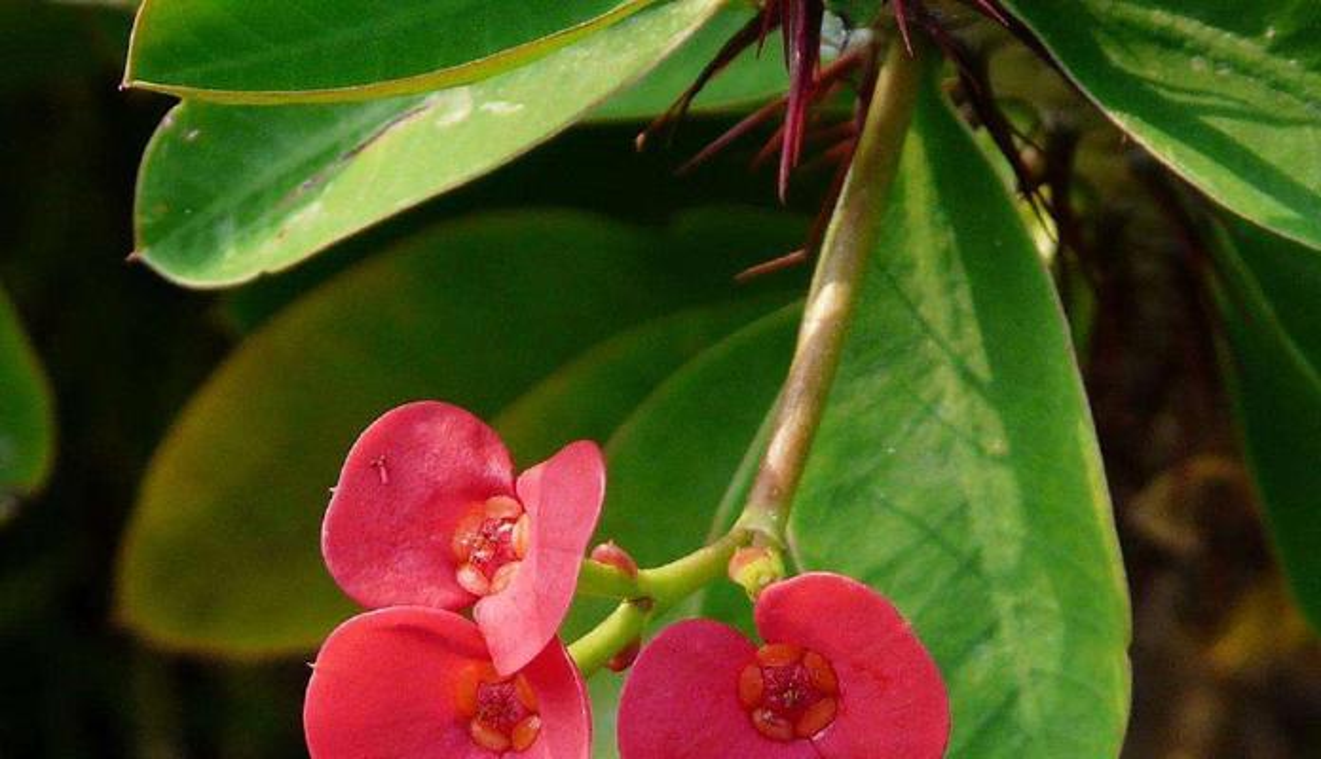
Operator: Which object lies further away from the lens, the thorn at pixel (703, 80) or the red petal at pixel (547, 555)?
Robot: thorn
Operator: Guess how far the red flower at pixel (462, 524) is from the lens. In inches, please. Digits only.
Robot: 6.2
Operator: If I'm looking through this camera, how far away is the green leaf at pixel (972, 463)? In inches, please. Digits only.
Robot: 7.2
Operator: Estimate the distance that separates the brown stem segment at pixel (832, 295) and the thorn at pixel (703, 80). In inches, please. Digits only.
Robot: 0.9
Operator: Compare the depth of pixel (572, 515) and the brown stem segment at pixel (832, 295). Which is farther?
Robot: brown stem segment at pixel (832, 295)
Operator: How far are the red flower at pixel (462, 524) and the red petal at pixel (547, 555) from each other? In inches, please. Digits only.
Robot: 0.5
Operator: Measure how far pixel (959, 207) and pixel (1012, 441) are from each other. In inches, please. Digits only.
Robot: 0.8
